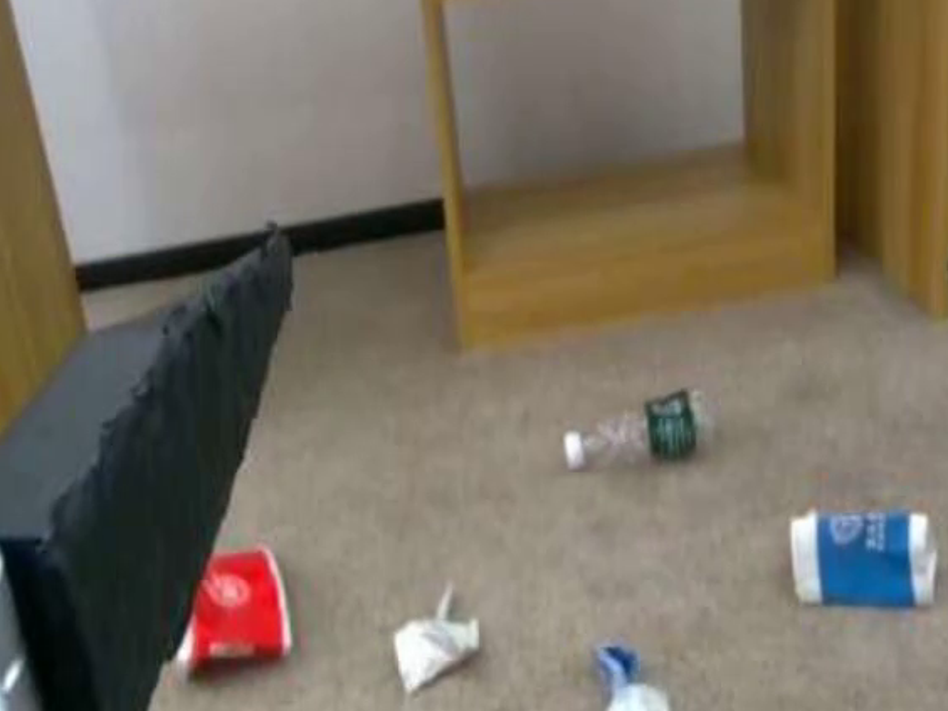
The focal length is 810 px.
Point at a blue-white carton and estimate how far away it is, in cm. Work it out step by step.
Position in the image: (861, 558)
Endpoints: (790, 559), (937, 559)
Size in the image = 937 − 790 = 147 px
Physical size ≈ 12.4 cm
Depth = focal length × physical size / size in the image = 810 × 12.4 / 147 = 68.3 cm
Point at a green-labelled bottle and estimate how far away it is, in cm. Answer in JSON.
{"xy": [642, 429], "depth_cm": 91.1}
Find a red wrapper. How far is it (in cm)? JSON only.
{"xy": [237, 607], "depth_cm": 75.2}
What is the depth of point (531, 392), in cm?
107.7
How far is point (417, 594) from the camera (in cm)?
79.3
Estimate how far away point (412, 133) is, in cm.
159.7
